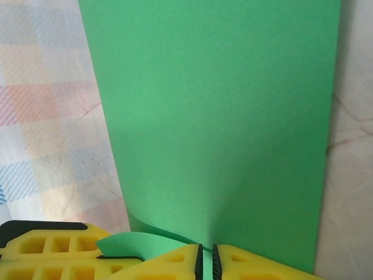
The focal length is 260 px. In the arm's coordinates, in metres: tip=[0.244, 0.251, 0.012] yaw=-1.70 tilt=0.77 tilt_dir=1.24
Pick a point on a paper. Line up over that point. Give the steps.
Paper: at (214, 119)
Spot straight below the gripper: (212, 254)
Gap right in the picture ≈ 0.002 m
Gap up in the picture ≈ 0.050 m
Picture right, in the arm's axes = (cos(yaw), sin(yaw)) = (cos(-1.70), sin(-1.70)) = (-0.129, -0.992)
Picture up, in the arm's axes = (-sin(yaw), cos(yaw)) = (0.992, -0.129)
Move = gap right × picture right + gap up × picture up = 0.002 × (-0.129, -0.992) + 0.050 × (0.992, -0.129) = (0.049, -0.008) m
New position = tip + move = (0.244, 0.251) + (0.049, -0.008) = (0.293, 0.243) m
Distance to move = √(0.049² + (-0.008)²) = 0.050 m
Already lined up (within 0.02 m)? 0.050 ≥ 0.02, so no
